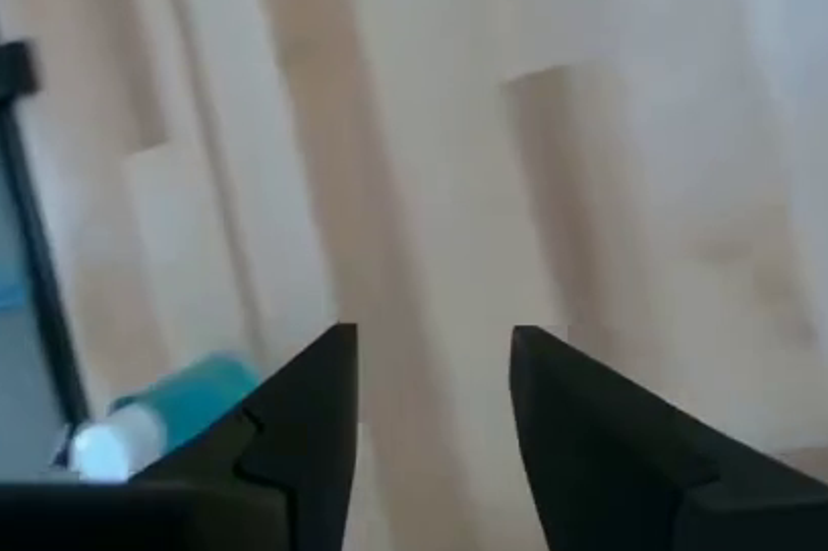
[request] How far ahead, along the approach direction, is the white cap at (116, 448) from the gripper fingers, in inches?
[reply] The forward distance from the fingertips along the gripper's axis to the white cap at (116, 448) is 3.4 inches.
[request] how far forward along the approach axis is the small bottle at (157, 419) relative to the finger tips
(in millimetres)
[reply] Projected onto the approach axis, the distance from the fingertips to the small bottle at (157, 419) comes to 99 millimetres.
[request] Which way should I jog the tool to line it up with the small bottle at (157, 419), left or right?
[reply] Horizontally, the small bottle at (157, 419) is offset from the gripper to the left.
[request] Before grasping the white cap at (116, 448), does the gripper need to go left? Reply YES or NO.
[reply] YES.
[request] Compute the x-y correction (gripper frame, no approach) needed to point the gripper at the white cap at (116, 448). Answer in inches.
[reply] To line the gripper up with the white cap at (116, 448) in its own frame, it should move 3.8 inches left and 3.4 inches down.
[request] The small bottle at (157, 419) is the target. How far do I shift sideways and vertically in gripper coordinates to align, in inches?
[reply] The sideways and vertical offset from the gripper's axis to the small bottle at (157, 419) is 3.4 inches left and 3.4 inches down.
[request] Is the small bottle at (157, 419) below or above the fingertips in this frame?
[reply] The small bottle at (157, 419) appears below the fingertips in the frame.
